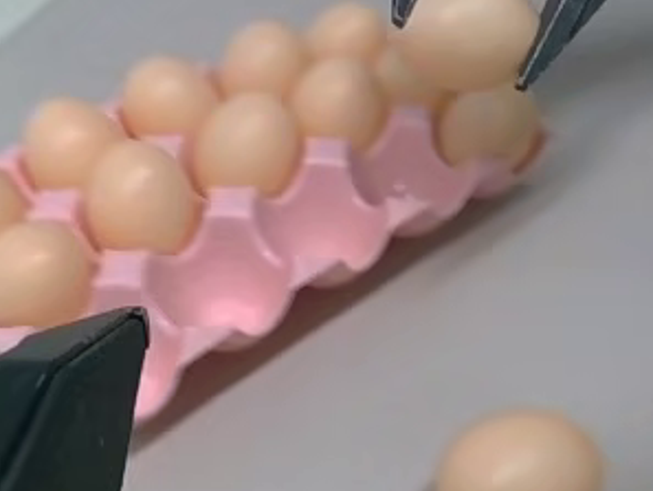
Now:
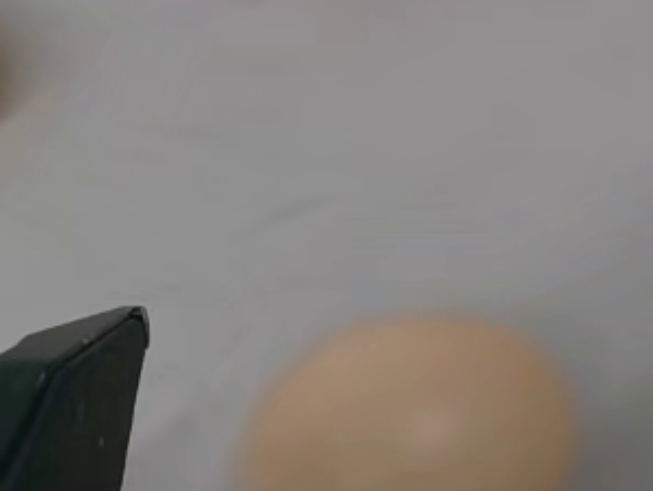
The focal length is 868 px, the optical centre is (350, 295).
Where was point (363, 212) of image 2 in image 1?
out of view
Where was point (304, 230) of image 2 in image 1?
out of view
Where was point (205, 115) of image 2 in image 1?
out of view
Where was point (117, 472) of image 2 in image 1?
on the gripper
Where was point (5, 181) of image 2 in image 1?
out of view
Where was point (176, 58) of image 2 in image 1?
out of view
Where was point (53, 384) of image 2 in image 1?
on the gripper
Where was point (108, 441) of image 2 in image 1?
on the gripper
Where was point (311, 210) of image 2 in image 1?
out of view
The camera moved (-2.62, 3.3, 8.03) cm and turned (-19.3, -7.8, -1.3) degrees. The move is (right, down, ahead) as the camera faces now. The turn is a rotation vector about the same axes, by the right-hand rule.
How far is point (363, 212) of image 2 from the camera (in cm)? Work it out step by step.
Same point in image 1: out of view, so can't triangulate
Estimated depth ≈ 15.9 cm
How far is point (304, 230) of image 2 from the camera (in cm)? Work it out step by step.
Same point in image 1: out of view, so can't triangulate
Estimated depth ≈ 15.8 cm
